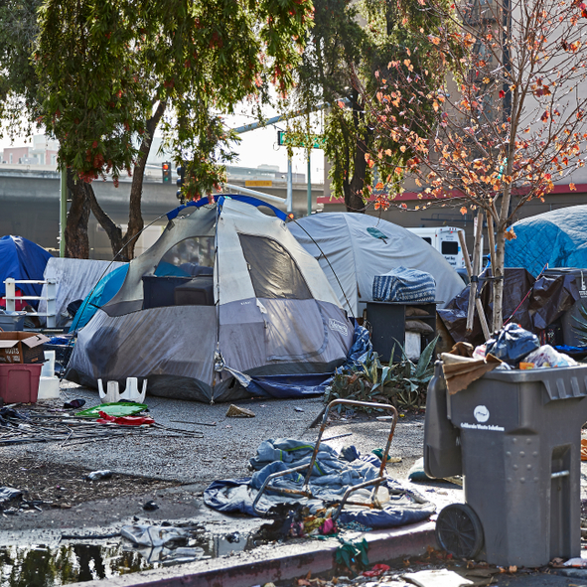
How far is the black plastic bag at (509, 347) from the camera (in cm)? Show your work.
Opposite edges: (485, 343), (540, 345)
Real span ≈ 30.2 cm
Span in the image = sqrt((540 - 485)^2 + (345 - 343)^2) = 55 px
Focal length ≈ 920 px
Distance = focal length * real span / span in the image = 920 * 30.2 / 55 = 505.2 cm
